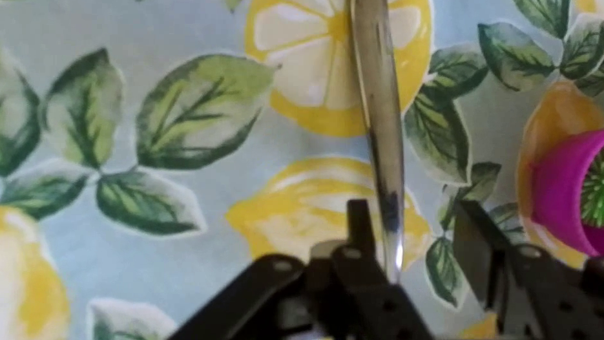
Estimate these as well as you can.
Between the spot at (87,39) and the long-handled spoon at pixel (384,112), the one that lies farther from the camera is the long-handled spoon at pixel (384,112).
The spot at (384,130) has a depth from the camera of 7.2 in.
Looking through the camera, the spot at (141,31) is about 6.2 in away.
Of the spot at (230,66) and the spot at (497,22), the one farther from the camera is the spot at (497,22).
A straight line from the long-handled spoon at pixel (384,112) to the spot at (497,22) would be 2.7 in long.
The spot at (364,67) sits 7.1 in from the camera.
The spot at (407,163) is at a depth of 7.7 in.
